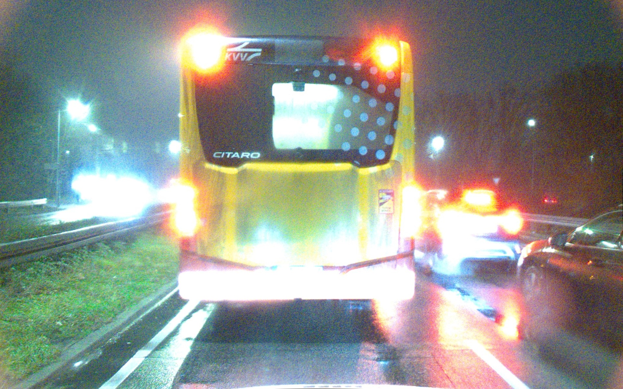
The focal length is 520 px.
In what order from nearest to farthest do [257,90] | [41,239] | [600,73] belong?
[257,90]
[41,239]
[600,73]

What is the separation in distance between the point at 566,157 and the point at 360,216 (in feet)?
118

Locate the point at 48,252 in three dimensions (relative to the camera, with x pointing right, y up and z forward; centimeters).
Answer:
(-388, -85, 759)

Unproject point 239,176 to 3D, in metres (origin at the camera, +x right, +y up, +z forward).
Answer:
(-0.78, 0.14, 5.33)

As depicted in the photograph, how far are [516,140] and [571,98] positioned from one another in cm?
451

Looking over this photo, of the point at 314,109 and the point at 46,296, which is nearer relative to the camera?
the point at 314,109

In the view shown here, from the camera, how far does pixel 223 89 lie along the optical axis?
5364 millimetres

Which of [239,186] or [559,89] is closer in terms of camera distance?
[239,186]

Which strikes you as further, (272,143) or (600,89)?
(600,89)

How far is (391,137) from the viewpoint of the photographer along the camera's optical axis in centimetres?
543

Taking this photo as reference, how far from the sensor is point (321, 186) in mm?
5388

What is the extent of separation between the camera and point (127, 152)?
60.8 metres

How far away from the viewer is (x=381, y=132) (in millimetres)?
5376

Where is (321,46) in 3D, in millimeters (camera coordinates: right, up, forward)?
(53, 1433, 5449)

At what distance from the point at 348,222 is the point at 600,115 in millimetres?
35196

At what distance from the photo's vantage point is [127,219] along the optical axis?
11479 millimetres

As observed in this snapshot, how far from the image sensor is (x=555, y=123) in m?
35.9

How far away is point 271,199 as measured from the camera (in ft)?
17.5

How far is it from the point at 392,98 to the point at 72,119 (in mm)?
53354

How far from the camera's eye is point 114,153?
66.7m

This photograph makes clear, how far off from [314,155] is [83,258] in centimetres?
519

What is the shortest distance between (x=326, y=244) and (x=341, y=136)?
107cm

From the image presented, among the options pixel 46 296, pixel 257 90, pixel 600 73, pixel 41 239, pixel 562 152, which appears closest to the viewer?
pixel 257 90
